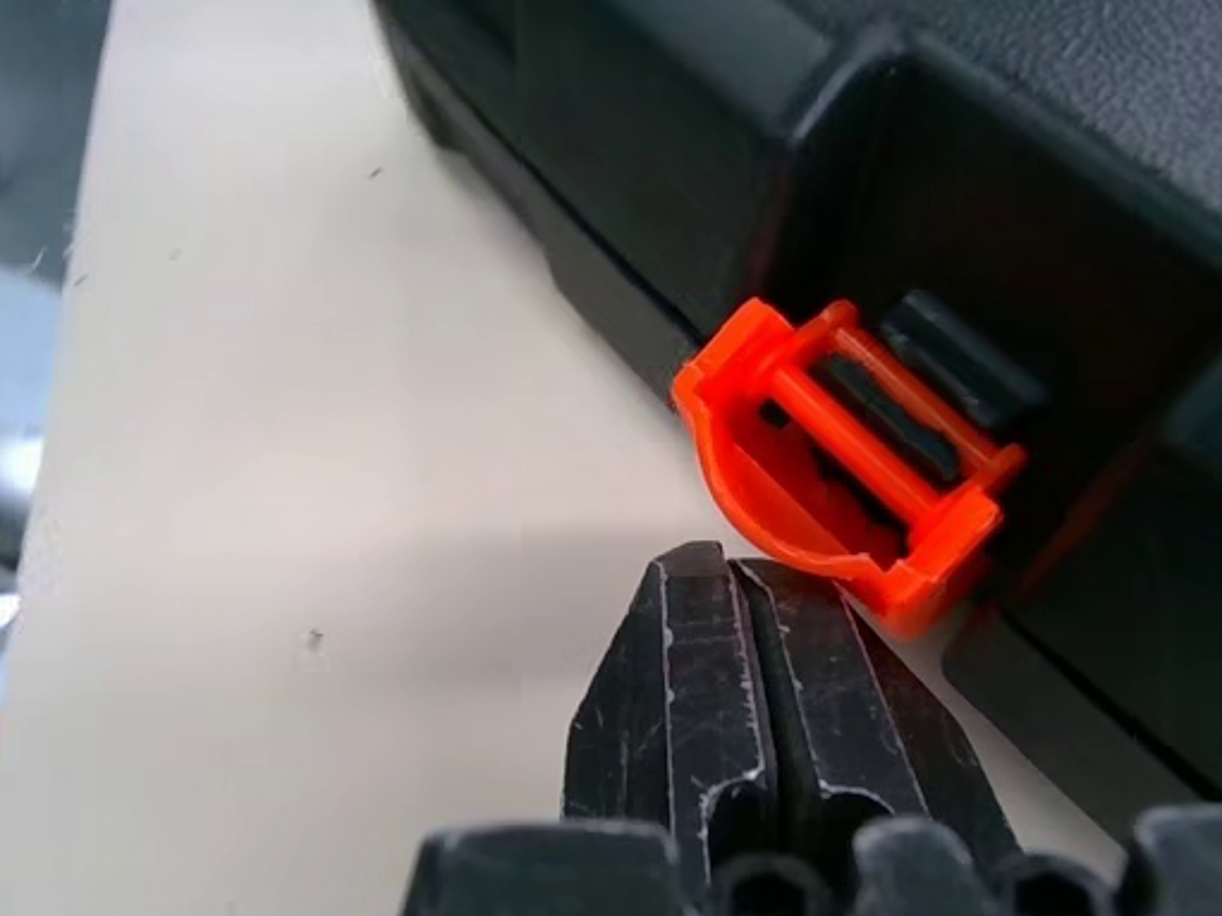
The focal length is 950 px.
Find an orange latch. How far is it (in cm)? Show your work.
Location: (854, 465)
Edges: (764, 551), (912, 375)
Size in pixels = √((912 − 764)² + (551 − 375)²) = 230 px
Real size ≈ 2.1 cm
Distance = focal length × real size / size in pixels = 950 × 2.1 / 230 = 8.7 cm
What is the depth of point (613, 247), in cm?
11.9
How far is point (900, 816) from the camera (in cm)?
6.0
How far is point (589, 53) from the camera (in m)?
0.099
